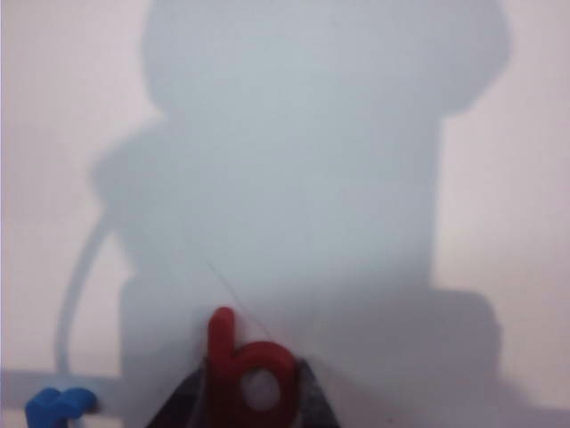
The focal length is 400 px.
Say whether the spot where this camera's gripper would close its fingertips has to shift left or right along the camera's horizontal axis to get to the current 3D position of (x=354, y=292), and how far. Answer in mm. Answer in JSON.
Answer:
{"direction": "right", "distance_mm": 24}

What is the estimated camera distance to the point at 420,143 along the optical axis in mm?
87

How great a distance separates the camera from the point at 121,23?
89 mm

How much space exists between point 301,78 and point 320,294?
0.160 ft

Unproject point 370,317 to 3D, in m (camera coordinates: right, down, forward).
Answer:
(0.019, 0.024, 0.094)

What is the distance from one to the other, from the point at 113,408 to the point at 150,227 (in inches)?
1.93

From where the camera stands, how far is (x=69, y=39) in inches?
3.56

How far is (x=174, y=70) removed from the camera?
9.0 cm

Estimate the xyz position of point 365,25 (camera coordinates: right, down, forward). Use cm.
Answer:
(1.6, -3.9, 8.5)

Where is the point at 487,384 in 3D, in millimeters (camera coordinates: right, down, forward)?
(46, 40, 94)

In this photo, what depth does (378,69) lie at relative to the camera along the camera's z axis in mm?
86

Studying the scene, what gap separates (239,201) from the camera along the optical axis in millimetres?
93

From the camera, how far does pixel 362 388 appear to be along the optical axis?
0.097 meters

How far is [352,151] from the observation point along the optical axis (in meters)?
0.089

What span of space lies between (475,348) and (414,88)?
6.0 centimetres

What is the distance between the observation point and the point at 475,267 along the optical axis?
3.56 inches

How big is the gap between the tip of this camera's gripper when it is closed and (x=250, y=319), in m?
0.012

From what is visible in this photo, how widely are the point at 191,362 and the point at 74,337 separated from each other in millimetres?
30

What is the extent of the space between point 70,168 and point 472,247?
0.093 metres

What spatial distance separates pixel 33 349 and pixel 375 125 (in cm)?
10.1

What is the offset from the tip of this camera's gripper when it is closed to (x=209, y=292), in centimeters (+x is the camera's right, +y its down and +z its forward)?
(-1.0, -1.8, 0.1)
